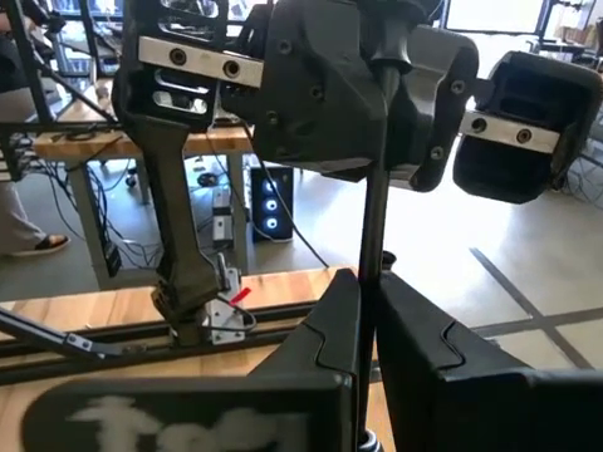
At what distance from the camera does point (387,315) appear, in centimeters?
roughly 8.5 centimeters
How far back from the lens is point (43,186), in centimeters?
roughly 290.8 centimeters
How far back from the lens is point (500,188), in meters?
roughly 0.173 meters
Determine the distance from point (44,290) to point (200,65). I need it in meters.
roughly 2.213 meters
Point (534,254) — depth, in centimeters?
roughly 249.0 centimeters
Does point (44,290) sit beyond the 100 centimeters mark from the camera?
yes
